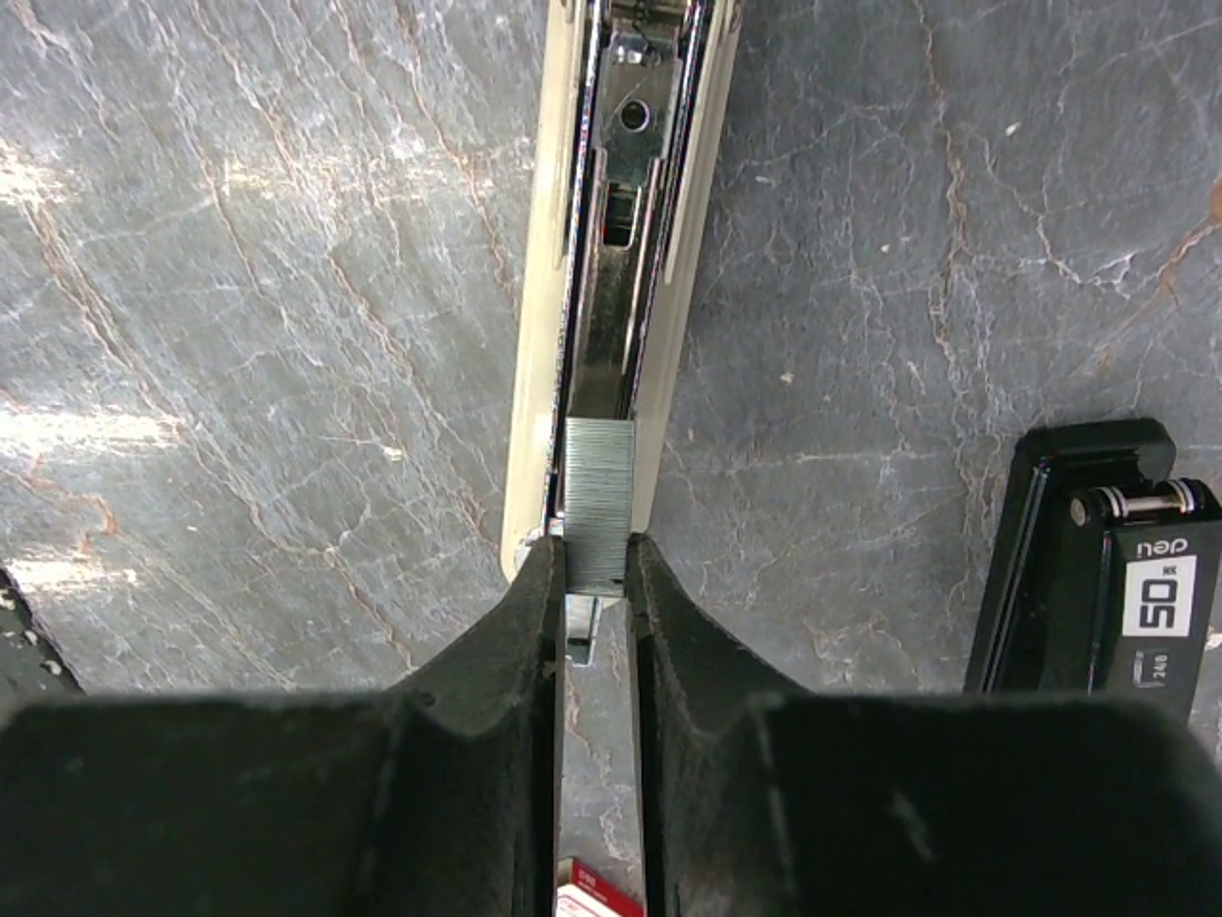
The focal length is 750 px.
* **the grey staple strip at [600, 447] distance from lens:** 13cm
